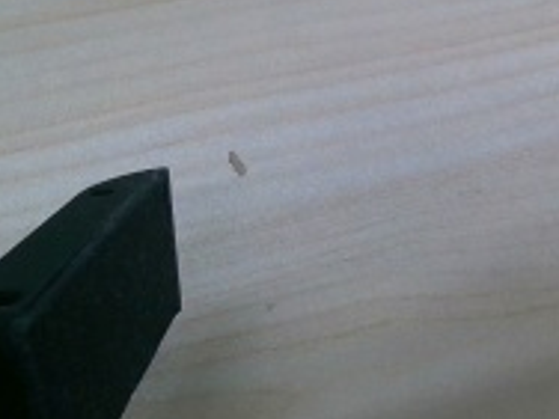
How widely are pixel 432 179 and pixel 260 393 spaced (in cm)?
5.1

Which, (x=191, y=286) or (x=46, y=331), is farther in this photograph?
(x=191, y=286)

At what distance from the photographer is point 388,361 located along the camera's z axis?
112 millimetres

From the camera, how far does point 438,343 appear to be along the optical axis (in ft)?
0.370

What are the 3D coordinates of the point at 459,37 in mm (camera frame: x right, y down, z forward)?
(40, -38, 137)

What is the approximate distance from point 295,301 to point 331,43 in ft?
0.187

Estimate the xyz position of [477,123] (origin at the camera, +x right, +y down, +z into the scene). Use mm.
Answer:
(41, -18, 128)

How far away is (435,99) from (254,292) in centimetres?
5.4

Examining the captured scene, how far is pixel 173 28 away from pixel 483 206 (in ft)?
0.250

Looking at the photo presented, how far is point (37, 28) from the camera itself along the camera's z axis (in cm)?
14.5

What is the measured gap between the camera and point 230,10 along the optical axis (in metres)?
0.143

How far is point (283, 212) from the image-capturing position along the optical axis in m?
0.125

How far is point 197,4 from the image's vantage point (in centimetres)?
14.5

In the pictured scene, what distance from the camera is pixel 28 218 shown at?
0.421ft

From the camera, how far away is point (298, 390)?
112mm

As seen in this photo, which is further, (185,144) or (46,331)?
(185,144)

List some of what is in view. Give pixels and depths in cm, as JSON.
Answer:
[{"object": "bare pale wooden table", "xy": [423, 7], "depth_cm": 14.1}]
